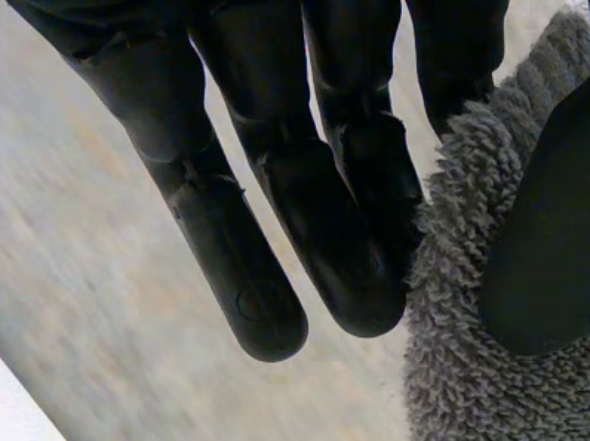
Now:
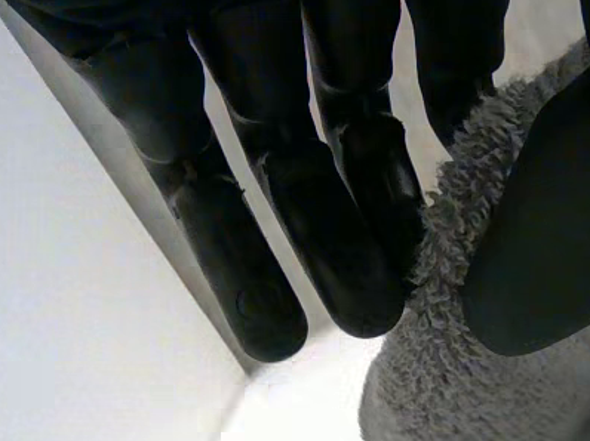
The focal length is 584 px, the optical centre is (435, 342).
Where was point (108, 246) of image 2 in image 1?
out of view
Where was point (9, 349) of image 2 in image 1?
out of view
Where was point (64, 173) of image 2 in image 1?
out of view
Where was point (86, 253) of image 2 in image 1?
out of view
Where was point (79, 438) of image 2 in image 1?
out of view
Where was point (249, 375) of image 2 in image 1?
out of view
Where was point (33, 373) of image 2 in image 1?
out of view
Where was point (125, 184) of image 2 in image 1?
out of view
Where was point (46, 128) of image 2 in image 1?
out of view
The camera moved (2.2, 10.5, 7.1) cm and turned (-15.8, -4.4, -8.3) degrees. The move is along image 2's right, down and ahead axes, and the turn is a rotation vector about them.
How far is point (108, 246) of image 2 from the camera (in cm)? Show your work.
In image 1: out of view, so can't triangulate
Depth by eye ~ 55.8 cm
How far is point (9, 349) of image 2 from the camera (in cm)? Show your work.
In image 1: out of view, so can't triangulate
Depth by eye ~ 39.4 cm
